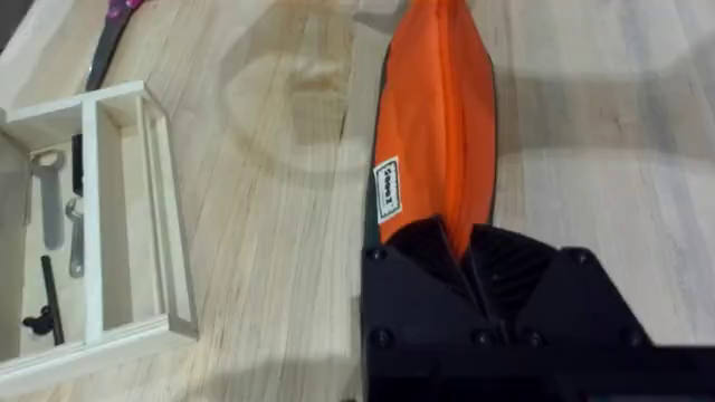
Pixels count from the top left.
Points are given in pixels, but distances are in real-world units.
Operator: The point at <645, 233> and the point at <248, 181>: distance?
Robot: Roughly 27.8cm.
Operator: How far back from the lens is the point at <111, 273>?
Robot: Roughly 24.0cm.
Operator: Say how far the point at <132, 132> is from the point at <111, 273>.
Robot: Roughly 12.2cm.
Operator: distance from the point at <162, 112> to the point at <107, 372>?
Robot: Roughly 18.6cm.
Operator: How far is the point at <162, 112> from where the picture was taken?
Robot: Roughly 31.5cm.
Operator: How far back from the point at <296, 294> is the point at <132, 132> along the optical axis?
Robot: Roughly 4.7cm.
